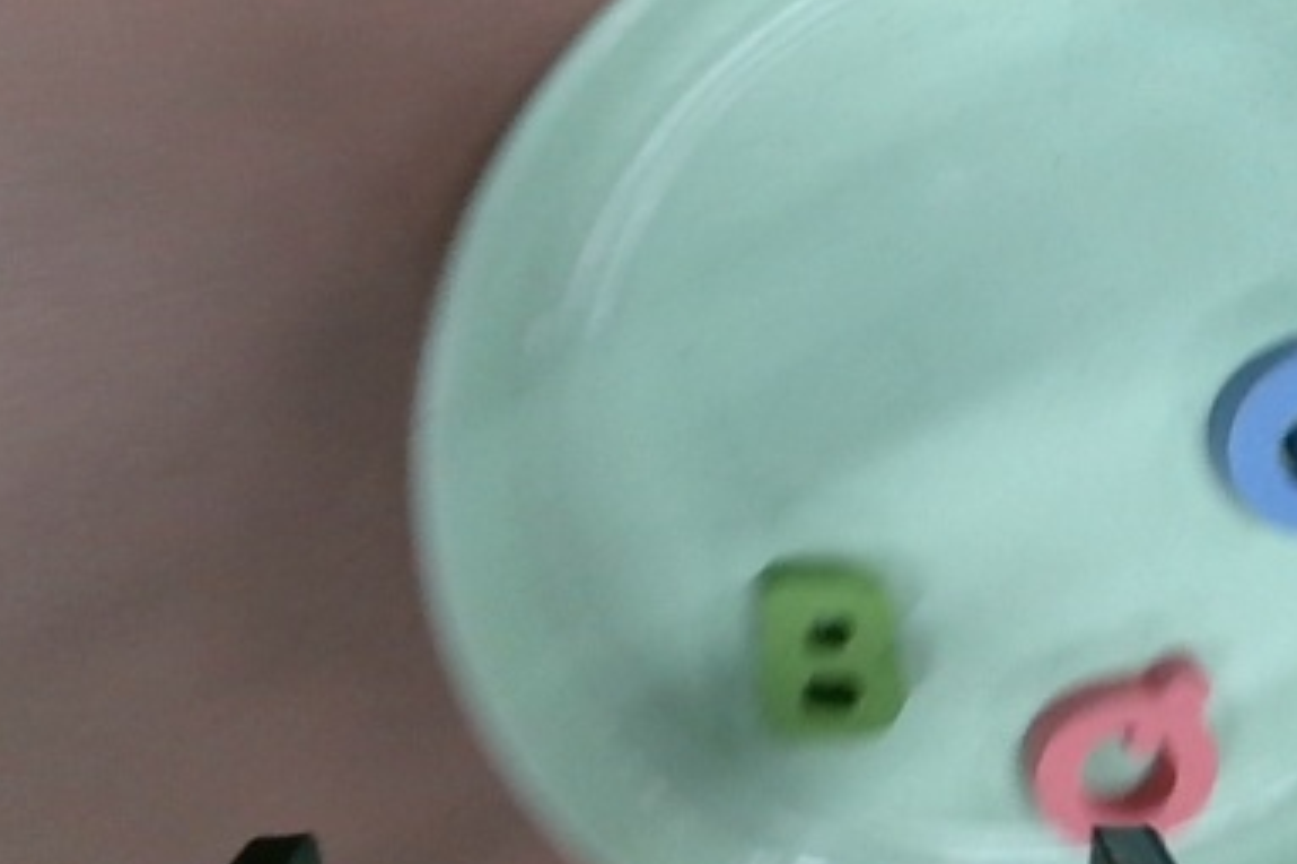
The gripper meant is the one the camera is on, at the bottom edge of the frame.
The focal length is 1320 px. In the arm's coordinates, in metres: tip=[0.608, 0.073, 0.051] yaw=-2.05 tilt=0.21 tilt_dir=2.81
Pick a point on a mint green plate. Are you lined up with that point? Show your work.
Mint green plate: pixel (1081, 86)
Spot straight below the gripper: (713, 625)
Error right in the picture ≈ 0.057 m
Error up in the picture ≈ 0.087 m
Picture right, in the arm's axes = (cos(yaw), sin(yaw)) = (cos(-2.05), sin(-2.05)) = (-0.461, -0.887)
Picture up, in the arm's axes = (-sin(yaw), cos(yaw)) = (0.887, -0.461)
Move = error right × picture right + error up × picture up = 0.057 × (-0.461, -0.887) + 0.087 × (0.887, -0.461) = (0.051, -0.091) m
Target = tip + move = (0.608, 0.073) + (0.051, -0.091) = (0.659, -0.018) m
Distance to move = √(0.051² + (-0.091)²) = 0.104 m
Lined up (within 0.02 m)? 0.104 ≥ 0.02, so no
